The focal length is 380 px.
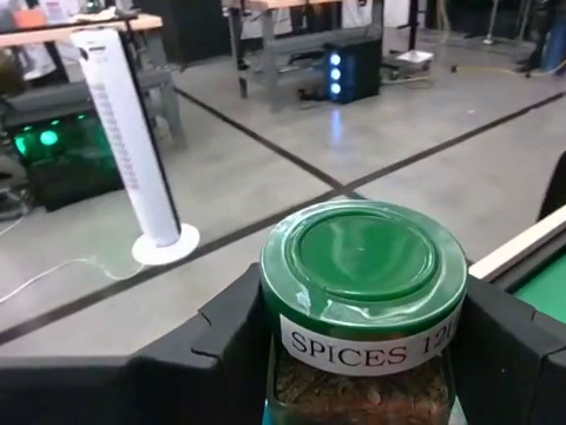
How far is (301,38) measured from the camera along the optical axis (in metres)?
3.27

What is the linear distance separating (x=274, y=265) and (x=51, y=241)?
2207mm

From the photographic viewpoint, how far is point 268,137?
292.9cm

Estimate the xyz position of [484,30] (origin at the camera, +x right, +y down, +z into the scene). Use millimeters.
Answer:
(2732, -2480, 4962)

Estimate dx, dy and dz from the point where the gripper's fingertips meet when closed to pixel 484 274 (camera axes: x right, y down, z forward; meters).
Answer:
(0.154, 0.033, 0.207)

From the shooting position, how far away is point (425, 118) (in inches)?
120.47

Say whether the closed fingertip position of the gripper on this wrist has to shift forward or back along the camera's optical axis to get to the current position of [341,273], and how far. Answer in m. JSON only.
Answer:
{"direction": "back", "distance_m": 0.030}

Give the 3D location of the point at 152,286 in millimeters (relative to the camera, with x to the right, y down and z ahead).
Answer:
(-536, 307, 1634)

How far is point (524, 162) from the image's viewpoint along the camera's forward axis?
2.32 metres

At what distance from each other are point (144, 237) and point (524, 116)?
2.99 m

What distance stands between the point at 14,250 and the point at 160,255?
2.492 ft

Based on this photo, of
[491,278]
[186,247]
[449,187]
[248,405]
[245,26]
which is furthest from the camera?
[245,26]

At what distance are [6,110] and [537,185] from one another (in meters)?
2.93

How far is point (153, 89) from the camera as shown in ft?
9.07

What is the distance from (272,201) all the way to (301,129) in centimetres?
109.0

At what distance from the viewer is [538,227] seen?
0.37m

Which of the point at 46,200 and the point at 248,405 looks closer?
the point at 248,405

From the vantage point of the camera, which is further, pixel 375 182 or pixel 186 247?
pixel 375 182

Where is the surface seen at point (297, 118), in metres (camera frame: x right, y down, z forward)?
(0.131, -0.791, 3.242)

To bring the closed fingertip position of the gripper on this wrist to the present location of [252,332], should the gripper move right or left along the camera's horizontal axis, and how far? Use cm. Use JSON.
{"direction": "left", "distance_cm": 2.5}

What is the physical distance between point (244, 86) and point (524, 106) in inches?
101.31

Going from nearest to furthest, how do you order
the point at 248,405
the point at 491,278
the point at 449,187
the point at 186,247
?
1. the point at 248,405
2. the point at 491,278
3. the point at 186,247
4. the point at 449,187

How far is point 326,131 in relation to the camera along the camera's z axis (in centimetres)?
295.3

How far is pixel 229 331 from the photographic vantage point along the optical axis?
67mm

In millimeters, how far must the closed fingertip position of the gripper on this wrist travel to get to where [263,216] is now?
1910

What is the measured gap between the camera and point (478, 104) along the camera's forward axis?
326.8cm
